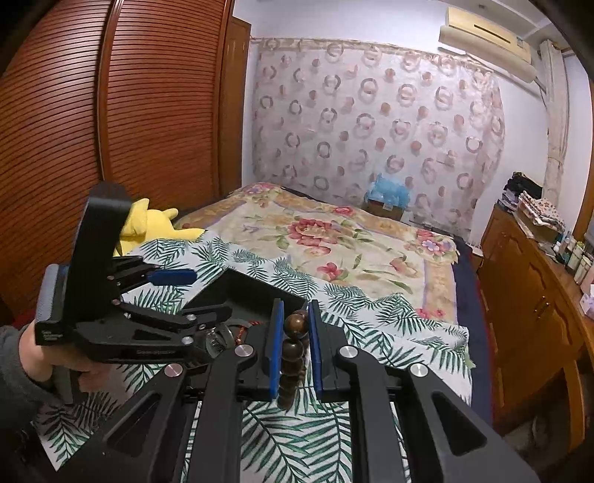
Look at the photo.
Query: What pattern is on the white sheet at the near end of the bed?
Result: Green palm or fern leaves.
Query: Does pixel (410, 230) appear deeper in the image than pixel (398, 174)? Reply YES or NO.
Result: NO
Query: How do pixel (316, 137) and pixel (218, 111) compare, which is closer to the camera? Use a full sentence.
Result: Of the two, pixel (316, 137) and pixel (218, 111), the one nearest the camera is pixel (218, 111).
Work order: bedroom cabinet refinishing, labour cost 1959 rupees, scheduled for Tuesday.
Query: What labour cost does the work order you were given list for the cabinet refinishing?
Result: The listed labour cost is 1959 rupees.
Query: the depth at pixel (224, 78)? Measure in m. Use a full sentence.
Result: Pixel (224, 78) lies at roughly 1.02 m from the camera.
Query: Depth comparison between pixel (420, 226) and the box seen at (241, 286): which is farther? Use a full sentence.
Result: Checking pixel (420, 226) against the box seen at (241, 286), the farther from the camera turns out to be pixel (420, 226).
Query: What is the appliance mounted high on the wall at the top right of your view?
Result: An air conditioner.
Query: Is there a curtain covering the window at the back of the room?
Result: Yes, there is.
